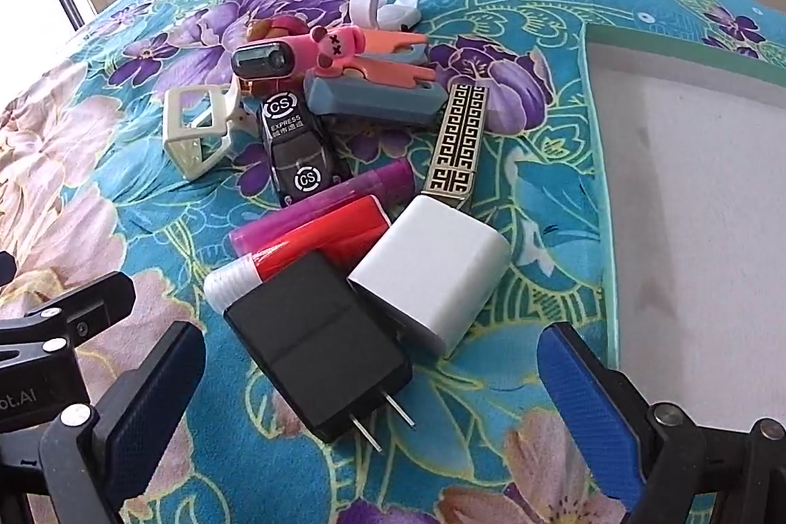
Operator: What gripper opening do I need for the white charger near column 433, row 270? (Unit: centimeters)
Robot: It measures about 4.2 cm.
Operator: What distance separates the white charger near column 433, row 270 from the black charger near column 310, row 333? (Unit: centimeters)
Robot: My estimate is 4.4 cm.
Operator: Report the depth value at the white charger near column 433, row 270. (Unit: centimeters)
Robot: Estimated at 13.5 cm.
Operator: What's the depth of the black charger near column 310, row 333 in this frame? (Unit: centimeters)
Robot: Close to 12.6 cm.
